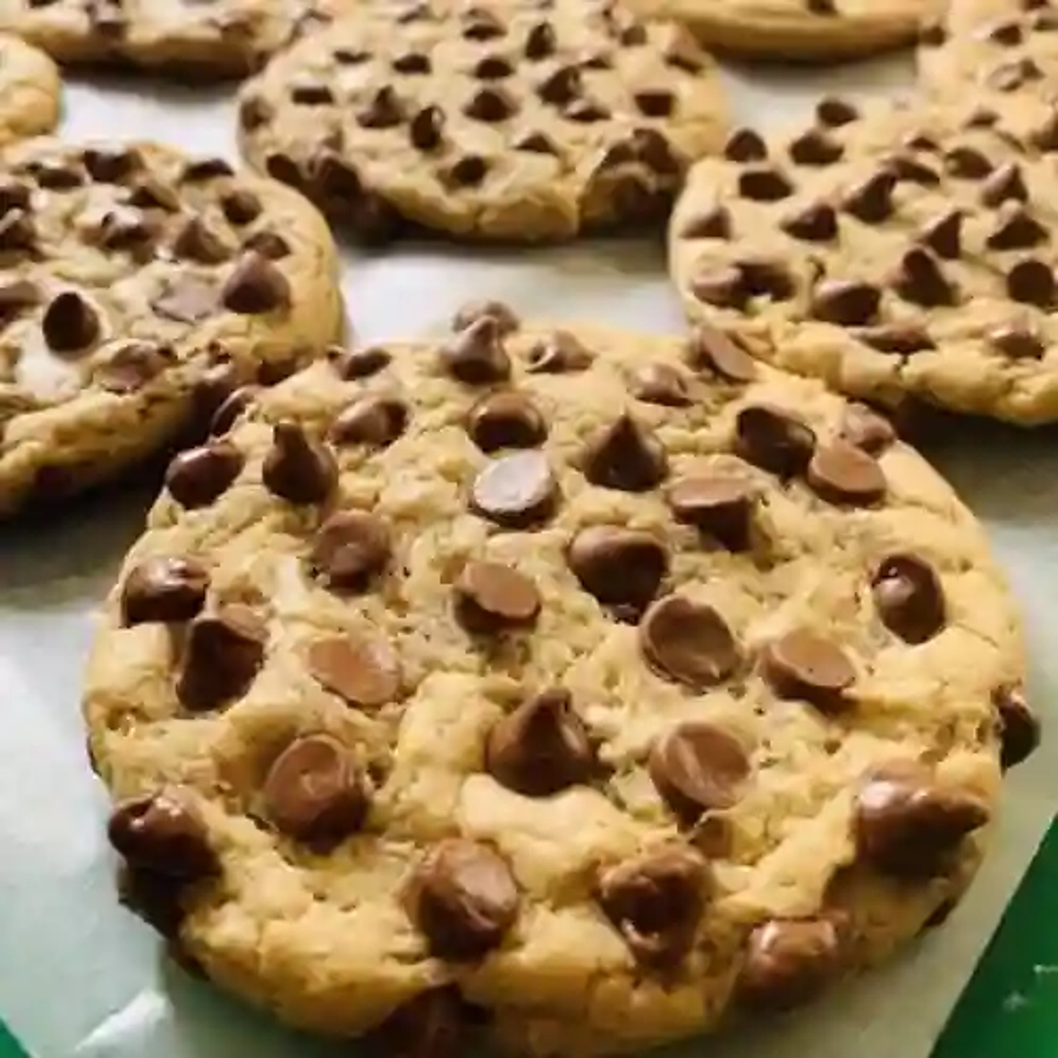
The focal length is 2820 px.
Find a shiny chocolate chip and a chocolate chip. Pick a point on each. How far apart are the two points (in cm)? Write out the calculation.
Shiny chocolate chip: at (540, 748), depth ≈ 27.1 cm
Chocolate chip: at (913, 822), depth ≈ 26.6 cm
Offset in the image plane ≈ 3.6 cm
Depth offset = 27.1 - 26.6 = 0.5 cm
Distance = √(offset in the image plane² + depth offset²) = √(3.6² + 0.5²) = 3.6 cm
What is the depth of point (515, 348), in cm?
32.8
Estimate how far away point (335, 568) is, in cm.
29.3
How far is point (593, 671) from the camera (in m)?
0.28
